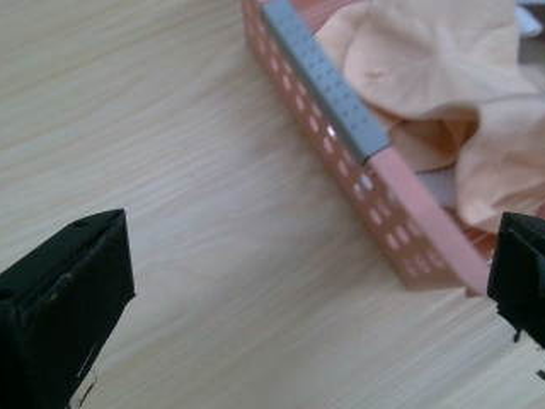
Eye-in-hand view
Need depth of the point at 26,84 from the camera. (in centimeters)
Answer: 23.5
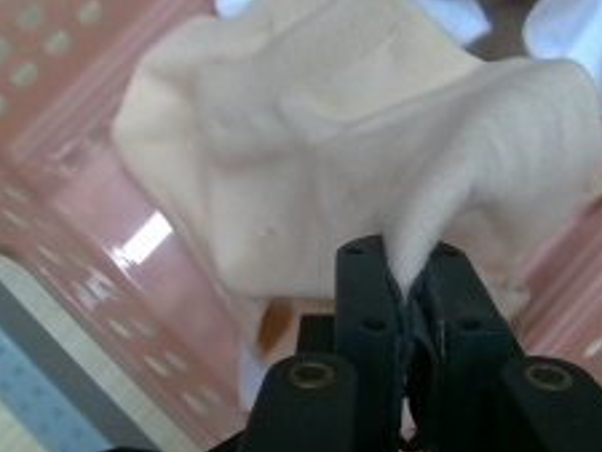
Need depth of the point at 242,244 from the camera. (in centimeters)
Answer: 17.6
